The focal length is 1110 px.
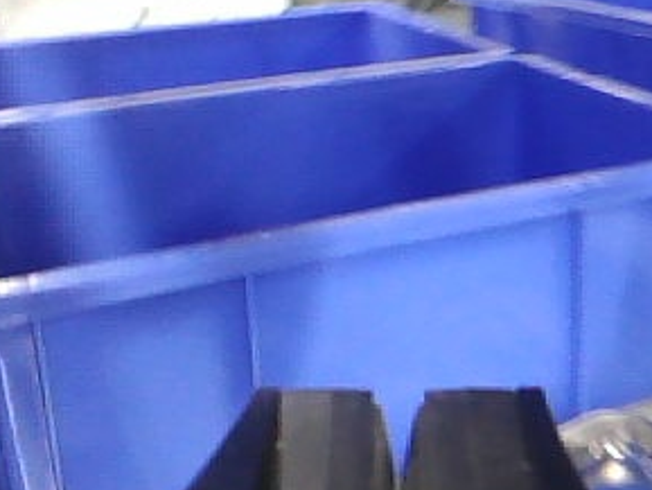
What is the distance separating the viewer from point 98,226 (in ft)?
2.939

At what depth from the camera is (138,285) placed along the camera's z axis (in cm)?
55.2

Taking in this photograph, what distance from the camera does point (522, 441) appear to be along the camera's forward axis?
10.5 cm

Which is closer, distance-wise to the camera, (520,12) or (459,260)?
(459,260)

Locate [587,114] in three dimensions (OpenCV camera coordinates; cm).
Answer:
(20.3, -10.1, 85.0)

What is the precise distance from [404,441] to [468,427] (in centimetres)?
54.5

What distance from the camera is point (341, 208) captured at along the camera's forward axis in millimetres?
952

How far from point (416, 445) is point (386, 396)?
540 millimetres

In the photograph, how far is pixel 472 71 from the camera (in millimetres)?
935

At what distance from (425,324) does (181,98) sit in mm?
336

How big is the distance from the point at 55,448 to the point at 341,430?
0.495m

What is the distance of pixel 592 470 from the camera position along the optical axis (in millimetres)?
658

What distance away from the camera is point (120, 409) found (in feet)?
1.925

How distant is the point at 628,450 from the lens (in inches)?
26.31

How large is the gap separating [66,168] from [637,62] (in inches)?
19.71

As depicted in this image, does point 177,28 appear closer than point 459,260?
No

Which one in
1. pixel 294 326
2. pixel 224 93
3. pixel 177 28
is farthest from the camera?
pixel 177 28

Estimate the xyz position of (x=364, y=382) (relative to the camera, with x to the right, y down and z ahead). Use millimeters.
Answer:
(22, 76, 629)

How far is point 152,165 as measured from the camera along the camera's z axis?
889 mm

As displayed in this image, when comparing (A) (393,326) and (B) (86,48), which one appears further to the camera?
(B) (86,48)

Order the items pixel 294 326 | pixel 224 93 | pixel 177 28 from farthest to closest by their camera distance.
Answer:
pixel 177 28
pixel 224 93
pixel 294 326

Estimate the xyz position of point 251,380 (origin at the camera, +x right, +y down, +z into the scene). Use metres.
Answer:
(-0.039, 0.071, 0.603)

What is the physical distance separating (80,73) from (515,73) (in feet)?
1.501
